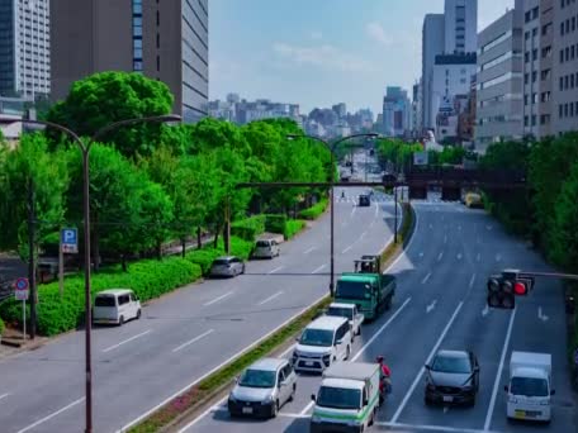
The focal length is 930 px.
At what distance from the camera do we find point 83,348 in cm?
4083

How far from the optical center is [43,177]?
44498 millimetres

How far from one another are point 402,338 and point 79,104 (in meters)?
39.5

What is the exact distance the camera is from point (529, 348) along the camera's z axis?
42310 millimetres

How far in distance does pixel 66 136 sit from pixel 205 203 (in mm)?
12123

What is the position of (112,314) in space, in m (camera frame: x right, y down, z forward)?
(-8.76, 4.87, 45.80)

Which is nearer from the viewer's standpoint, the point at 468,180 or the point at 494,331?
the point at 494,331

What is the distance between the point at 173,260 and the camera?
5903 centimetres

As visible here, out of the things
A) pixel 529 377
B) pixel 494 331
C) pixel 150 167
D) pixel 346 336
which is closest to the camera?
pixel 529 377

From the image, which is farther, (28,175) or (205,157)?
(205,157)

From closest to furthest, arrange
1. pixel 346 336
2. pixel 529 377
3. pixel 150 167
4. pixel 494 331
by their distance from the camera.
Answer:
1. pixel 529 377
2. pixel 346 336
3. pixel 494 331
4. pixel 150 167

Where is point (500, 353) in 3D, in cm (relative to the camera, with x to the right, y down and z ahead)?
(941, 613, 4136)

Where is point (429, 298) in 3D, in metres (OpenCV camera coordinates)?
(8.55, 4.99, 56.60)

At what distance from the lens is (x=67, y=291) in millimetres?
45256

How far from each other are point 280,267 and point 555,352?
30011mm

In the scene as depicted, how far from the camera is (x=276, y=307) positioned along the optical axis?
5200 cm

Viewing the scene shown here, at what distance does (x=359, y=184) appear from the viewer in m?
55.3

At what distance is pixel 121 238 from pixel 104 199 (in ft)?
8.40

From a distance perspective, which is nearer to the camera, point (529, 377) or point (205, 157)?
point (529, 377)

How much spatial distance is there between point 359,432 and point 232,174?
161 feet

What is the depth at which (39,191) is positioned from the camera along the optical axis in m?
44.4

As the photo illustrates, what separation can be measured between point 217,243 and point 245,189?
16.2 ft

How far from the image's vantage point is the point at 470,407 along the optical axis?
105 ft
